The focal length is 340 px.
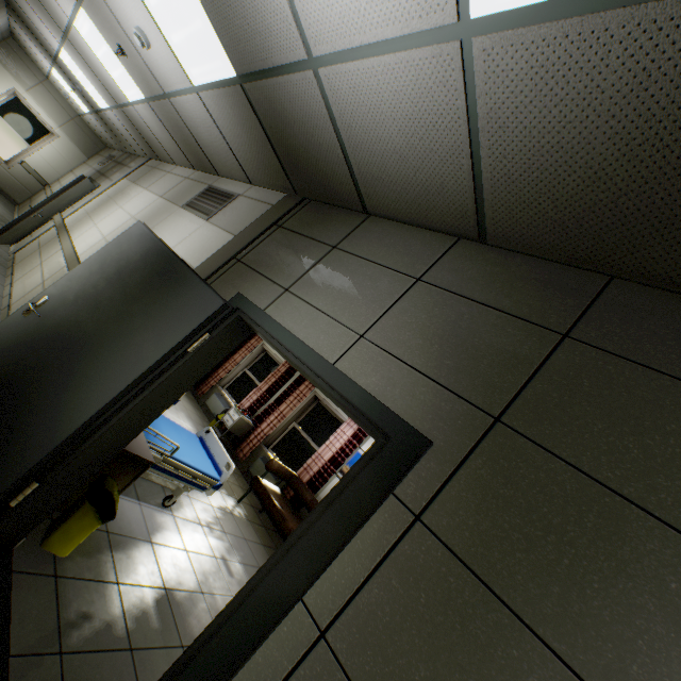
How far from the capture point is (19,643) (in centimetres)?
183

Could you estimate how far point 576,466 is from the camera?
116 centimetres

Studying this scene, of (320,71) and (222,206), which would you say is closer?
(320,71)

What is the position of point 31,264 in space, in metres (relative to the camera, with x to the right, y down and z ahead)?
(-5.08, -1.25, 5.59)

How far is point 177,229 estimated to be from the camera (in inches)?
159

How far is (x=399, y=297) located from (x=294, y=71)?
155 centimetres

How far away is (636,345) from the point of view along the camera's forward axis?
1.33m

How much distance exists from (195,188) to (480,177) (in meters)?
4.32

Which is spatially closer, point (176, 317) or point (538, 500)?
point (538, 500)

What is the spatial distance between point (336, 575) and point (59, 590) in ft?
7.29

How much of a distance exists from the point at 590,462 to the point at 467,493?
0.42 m

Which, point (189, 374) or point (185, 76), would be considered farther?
point (185, 76)

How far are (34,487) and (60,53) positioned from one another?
331 inches

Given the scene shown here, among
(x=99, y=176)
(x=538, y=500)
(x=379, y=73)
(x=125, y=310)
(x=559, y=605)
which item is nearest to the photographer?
(x=559, y=605)

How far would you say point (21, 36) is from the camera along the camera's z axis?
8.04 meters

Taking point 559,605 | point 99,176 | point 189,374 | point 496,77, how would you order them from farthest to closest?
1. point 99,176
2. point 189,374
3. point 496,77
4. point 559,605

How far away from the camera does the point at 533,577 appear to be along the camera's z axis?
3.38 feet

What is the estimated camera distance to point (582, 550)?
1026 mm

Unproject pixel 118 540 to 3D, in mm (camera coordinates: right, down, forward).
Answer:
(-1955, 1758, 3000)

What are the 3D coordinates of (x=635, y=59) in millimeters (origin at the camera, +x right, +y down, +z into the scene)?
(860, -820, 992)

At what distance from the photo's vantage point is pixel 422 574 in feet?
3.73

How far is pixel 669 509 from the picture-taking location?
3.32ft

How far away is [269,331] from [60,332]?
1740mm
